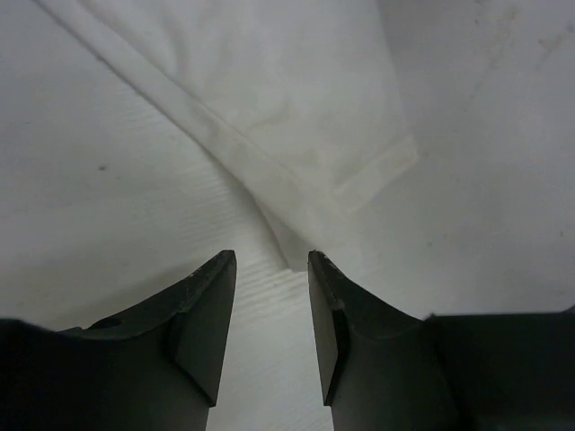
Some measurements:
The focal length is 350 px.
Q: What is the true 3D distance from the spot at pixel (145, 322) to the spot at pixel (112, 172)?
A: About 11.1 cm
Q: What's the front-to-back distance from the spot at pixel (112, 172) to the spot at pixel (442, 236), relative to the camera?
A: About 8.4 cm
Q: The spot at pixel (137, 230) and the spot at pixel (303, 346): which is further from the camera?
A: The spot at pixel (303, 346)
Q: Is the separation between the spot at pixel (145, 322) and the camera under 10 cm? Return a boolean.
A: True
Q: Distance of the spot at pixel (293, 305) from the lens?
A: About 20.8 cm
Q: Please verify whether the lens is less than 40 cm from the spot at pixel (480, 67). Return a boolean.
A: True
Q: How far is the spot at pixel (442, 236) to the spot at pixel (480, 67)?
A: About 12.1 cm
